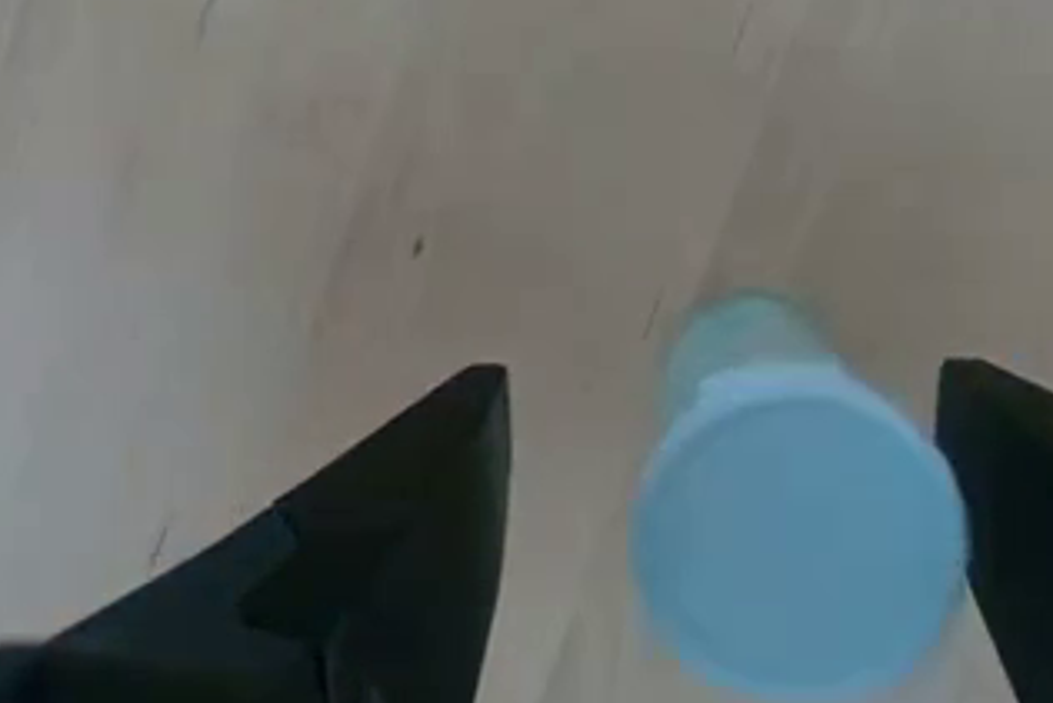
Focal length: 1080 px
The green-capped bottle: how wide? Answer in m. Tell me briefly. About 0.027 m.
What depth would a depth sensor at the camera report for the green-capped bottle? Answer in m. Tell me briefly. The camera is 0.083 m from the green-capped bottle.
